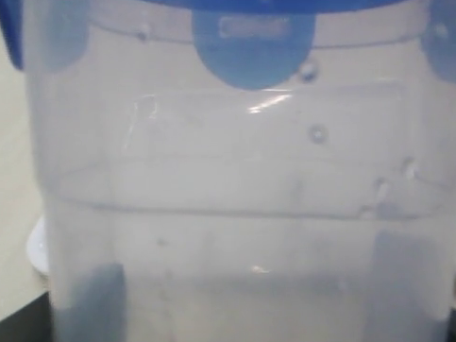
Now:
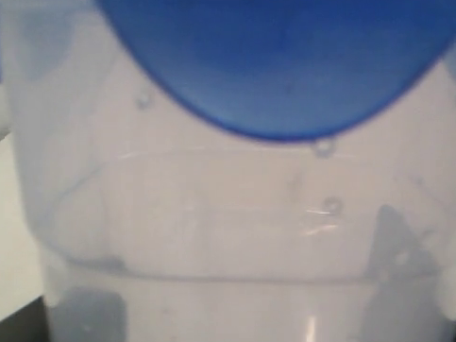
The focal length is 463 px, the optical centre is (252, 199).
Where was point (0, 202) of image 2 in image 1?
out of view
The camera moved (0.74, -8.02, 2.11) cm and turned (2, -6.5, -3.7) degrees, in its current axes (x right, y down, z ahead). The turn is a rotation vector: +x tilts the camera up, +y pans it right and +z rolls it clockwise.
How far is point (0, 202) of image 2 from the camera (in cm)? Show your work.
In image 1: out of view, so can't triangulate
Depth by eye ≈ 41.0 cm
